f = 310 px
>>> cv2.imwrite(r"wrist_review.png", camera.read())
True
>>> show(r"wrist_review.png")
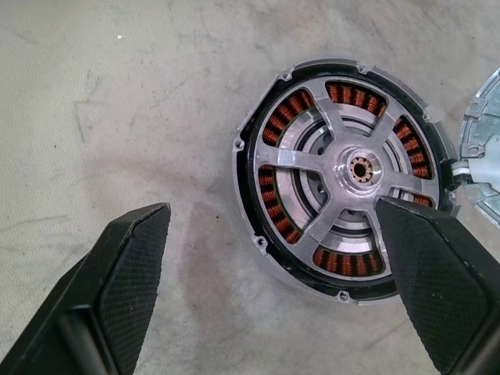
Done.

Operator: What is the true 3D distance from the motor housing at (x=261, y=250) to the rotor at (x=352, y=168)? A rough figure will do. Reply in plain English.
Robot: Measured point to point, the motor housing at (x=261, y=250) and the rotor at (x=352, y=168) are 51 millimetres apart.
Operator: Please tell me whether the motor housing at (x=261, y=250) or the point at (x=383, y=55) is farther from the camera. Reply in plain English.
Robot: Comparing the point at (x=383, y=55) and the motor housing at (x=261, y=250), the more distant object is the point at (x=383, y=55).
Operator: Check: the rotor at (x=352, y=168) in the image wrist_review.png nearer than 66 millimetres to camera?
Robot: No.
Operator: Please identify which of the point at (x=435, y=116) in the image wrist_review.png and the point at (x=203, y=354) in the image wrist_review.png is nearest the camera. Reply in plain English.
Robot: Between the point at (x=203, y=354) in the image wrist_review.png and the point at (x=435, y=116) in the image wrist_review.png, the nearer to the camera turns out to be the point at (x=203, y=354) in the image wrist_review.png.
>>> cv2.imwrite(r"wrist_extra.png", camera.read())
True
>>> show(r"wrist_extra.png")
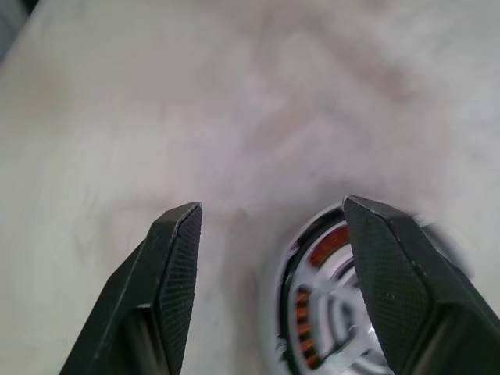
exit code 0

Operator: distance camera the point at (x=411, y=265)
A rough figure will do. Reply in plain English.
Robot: The distance between the camera and the point at (x=411, y=265) comes out to 64 millimetres.
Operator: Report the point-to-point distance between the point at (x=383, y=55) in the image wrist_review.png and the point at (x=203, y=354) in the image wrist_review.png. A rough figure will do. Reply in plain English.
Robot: The direct distance between the point at (x=383, y=55) in the image wrist_review.png and the point at (x=203, y=354) in the image wrist_review.png works out to 180 millimetres.
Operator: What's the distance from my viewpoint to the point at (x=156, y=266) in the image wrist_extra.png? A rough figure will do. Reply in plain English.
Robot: The point at (x=156, y=266) in the image wrist_extra.png appears at a camera distance of 66 millimetres.
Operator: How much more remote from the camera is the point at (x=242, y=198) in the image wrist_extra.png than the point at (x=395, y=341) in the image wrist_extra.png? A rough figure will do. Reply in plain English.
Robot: The difference in camera distance, the point at (x=242, y=198) in the image wrist_extra.png minus the point at (x=395, y=341) in the image wrist_extra.png, is 87 millimetres.
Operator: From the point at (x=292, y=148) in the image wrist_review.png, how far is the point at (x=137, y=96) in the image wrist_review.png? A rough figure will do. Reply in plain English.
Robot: The distance from the point at (x=292, y=148) in the image wrist_review.png to the point at (x=137, y=96) in the image wrist_review.png is 70 millimetres.
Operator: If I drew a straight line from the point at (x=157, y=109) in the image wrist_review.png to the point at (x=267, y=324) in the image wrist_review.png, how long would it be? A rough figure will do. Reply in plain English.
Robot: A straight line from the point at (x=157, y=109) in the image wrist_review.png to the point at (x=267, y=324) in the image wrist_review.png would be 100 millimetres long.
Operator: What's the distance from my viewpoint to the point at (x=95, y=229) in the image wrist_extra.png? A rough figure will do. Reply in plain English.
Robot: The point at (x=95, y=229) in the image wrist_extra.png sits 138 millimetres from the camera.
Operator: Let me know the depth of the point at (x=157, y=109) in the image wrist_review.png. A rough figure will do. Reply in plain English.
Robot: Relative to the camera, the point at (x=157, y=109) in the image wrist_review.png sits at a depth of 132 millimetres.
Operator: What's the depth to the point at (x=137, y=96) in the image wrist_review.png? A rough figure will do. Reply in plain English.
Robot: Along the camera's viewing axis, the point at (x=137, y=96) in the image wrist_review.png is 132 millimetres out.
